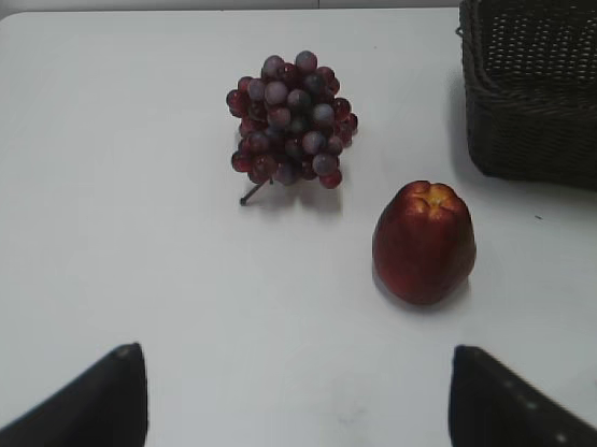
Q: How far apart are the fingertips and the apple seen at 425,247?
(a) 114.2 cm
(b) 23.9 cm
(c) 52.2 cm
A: b
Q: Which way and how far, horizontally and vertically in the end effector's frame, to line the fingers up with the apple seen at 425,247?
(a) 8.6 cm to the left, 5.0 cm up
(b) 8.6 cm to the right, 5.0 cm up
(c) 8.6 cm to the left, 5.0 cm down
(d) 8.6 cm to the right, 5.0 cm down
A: d
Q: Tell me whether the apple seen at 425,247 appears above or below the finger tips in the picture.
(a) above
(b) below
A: a
